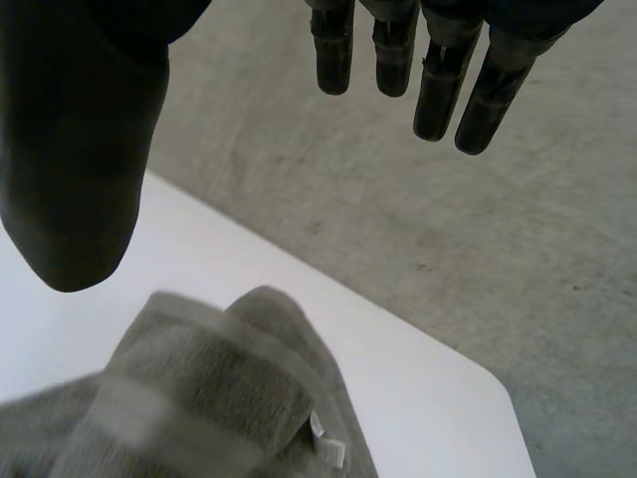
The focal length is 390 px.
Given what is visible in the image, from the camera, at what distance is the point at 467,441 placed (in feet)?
1.72

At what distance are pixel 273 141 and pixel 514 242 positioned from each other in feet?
1.46

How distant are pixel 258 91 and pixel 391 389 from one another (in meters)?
0.53

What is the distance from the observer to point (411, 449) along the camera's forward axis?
45.8 cm

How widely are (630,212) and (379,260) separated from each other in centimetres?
39.3

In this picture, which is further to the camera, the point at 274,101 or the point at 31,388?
the point at 274,101

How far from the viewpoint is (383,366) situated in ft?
1.86

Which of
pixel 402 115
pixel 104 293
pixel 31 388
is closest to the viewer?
pixel 31 388

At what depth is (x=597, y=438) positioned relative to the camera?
70.7 centimetres

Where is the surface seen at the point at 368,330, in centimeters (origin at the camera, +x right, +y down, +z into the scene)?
(8.7, 15.3, 63.8)

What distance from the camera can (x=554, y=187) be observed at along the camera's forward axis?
610mm

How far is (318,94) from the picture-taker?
659 mm

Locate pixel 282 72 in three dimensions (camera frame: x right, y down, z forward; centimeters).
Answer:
(-5.6, -27.7, 66.4)

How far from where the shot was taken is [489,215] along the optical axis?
647 millimetres

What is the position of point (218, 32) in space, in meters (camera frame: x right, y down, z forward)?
(-0.166, -0.350, 0.670)

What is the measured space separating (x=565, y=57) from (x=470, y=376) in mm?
519

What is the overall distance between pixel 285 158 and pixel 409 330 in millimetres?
380

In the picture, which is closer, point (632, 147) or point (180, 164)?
point (632, 147)

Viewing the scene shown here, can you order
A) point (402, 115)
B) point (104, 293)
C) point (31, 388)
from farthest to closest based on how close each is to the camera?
point (402, 115)
point (104, 293)
point (31, 388)

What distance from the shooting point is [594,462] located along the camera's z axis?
721 mm

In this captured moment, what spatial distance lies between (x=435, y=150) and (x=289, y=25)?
0.32m

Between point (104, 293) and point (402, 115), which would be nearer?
point (104, 293)

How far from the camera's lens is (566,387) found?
0.69 m
